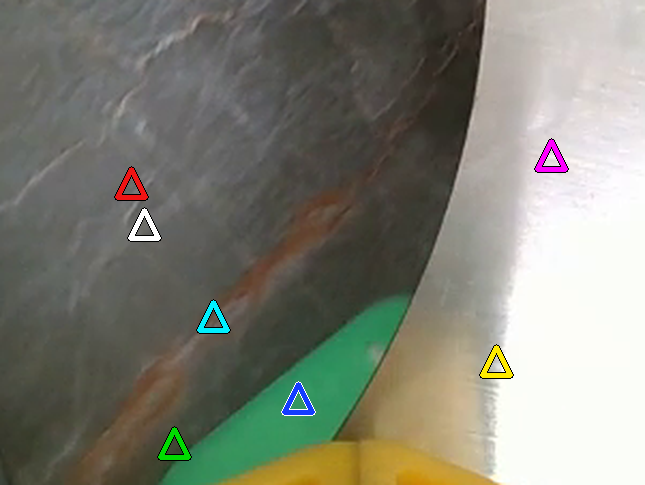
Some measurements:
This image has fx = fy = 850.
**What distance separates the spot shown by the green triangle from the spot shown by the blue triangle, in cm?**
Measured in 3D, the distance from the spot shown by the green triangle to the spot shown by the blue triangle is 1.7 cm.

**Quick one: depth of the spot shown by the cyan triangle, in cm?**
Looking through the camera, the spot shown by the cyan triangle is about 11.4 cm away.

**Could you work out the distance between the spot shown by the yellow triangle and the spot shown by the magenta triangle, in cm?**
Between the spot shown by the yellow triangle and the spot shown by the magenta triangle, the distance is 2.4 cm.

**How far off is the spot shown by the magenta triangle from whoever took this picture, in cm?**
The spot shown by the magenta triangle has a depth from the camera of 9.3 cm.

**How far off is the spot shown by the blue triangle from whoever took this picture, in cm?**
The range from the camera to the spot shown by the blue triangle is 11.1 cm.

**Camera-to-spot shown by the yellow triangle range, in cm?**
Relative to the camera, the spot shown by the yellow triangle sits at a depth of 9.5 cm.

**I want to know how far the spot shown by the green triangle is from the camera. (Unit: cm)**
The camera's distance to the spot shown by the green triangle comes out to 11.1 cm.

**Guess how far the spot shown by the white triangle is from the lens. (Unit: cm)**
The camera's distance to the spot shown by the white triangle comes out to 10.9 cm.

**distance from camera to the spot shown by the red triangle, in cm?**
The spot shown by the red triangle appears at a camera distance of 10.8 cm.

